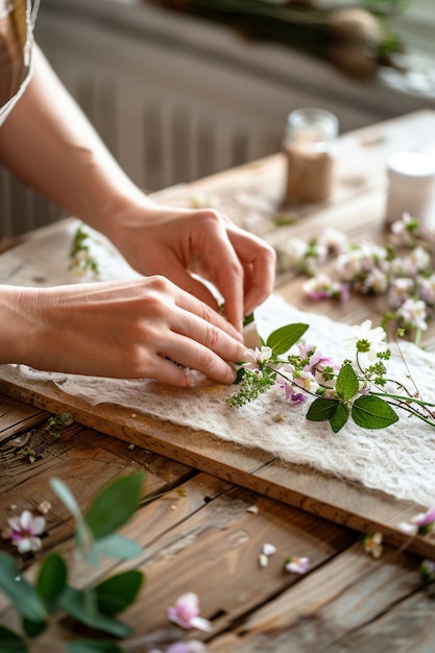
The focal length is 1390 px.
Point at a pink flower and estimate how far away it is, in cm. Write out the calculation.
Position in the image: (188, 612)
Endpoints: (175, 601), (209, 629)
Size in pixels = sqrt((209 - 175)^2 + (629 - 601)^2) = 44 px
Actual size ≈ 2.7 cm
Distance = focal length * actual size / size in pixels = 1390 * 2.7 / 44 = 85.3 cm
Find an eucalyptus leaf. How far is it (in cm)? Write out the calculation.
Position in the image: (90, 611)
Endpoints: (62, 593), (126, 635)
Size in pixels = sqrt((126 - 62)^2 + (635 - 593)^2) = 77 px
Actual size ≈ 4.8 cm
Distance = focal length * actual size / size in pixels = 1390 * 4.8 / 77 = 86.6 cm
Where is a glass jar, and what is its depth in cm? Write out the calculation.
Position in the image: (310, 153)
Endpoints: (307, 200), (313, 107)
Size in pixels = sqrt((313 - 307)^2 + (200 - 107)^2) = 93 px
Actual size ≈ 9.7 cm
Distance = focal length * actual size / size in pixels = 1390 * 9.7 / 93 = 145.0 cm
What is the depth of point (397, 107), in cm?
186.4
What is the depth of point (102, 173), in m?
1.25
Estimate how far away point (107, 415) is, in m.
1.03
